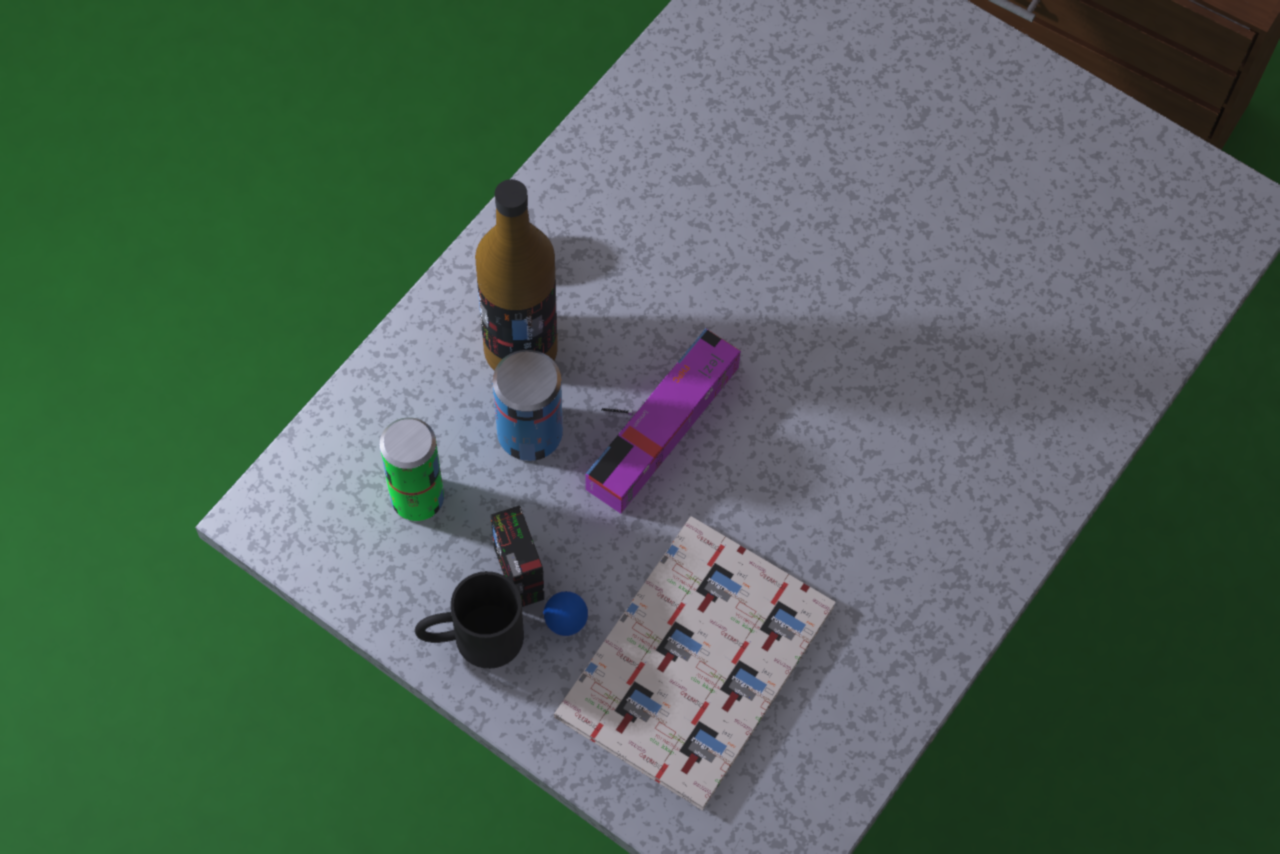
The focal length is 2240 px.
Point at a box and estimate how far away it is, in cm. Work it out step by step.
Location: (518, 554)
Endpoints: (501, 511), (534, 602)
Apparent size = √((534 − 501)² + (602 − 511)²) = 97 px
Real size ≈ 9.8 cm
Distance from the camera = focal length × real size ÷ apparent size = 2240 × 9.8 ÷ 97 = 226.3 cm
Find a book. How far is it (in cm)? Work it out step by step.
Location: (695, 662)
Endpoints: (627, 763), (760, 557)
Apparent size = √((760 − 627)² + (763 − 557)²) = 245 px
Real size ≈ 24.5 cm
Distance from the camera = focal length × real size ÷ apparent size = 2240 × 24.5 ÷ 245 = 224.0 cm
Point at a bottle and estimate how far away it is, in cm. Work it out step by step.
Location: (516, 280)
Endpoints: (477, 277), (554, 270)
Apparent size = √((554 − 477)² + (277 − 270)²) = 77 px
Real size ≈ 7.3 cm
Distance from the camera = focal length × real size ÷ apparent size = 2240 × 7.3 ÷ 77 = 212.4 cm
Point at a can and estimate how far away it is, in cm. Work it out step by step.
Location: (412, 468)
Endpoints: (385, 473), (439, 464)
Apparent size = √((439 − 385)² + (473 − 464)²) = 55 px
Real size ≈ 5.2 cm
Distance from the camera = focal length × real size ÷ apparent size = 2240 × 5.2 ÷ 55 = 211.8 cm
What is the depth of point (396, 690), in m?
2.785
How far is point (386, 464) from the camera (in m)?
2.106
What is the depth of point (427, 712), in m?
2.773
